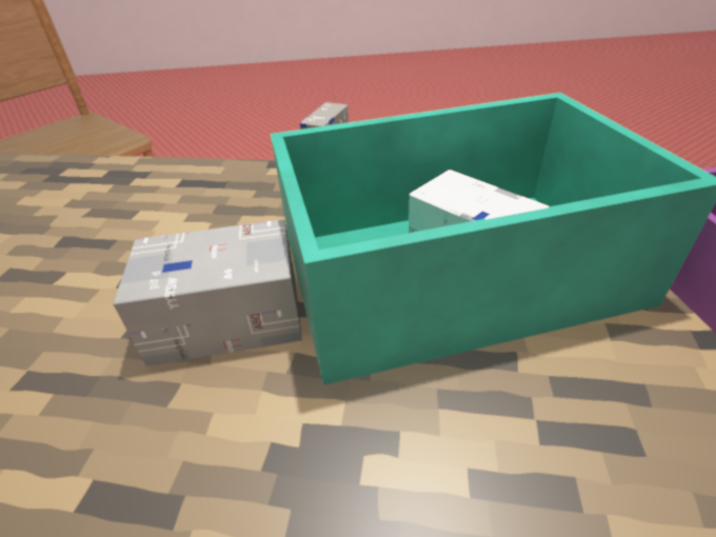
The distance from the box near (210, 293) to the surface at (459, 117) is 11.4 in.
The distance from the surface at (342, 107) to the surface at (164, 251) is 11.8 in.
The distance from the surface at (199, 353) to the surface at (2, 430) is 5.7 in.
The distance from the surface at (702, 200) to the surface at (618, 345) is 4.8 in.
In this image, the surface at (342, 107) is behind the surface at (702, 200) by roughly 9.3 in.
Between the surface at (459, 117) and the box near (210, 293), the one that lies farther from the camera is the surface at (459, 117).
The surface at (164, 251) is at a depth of 14.6 in.
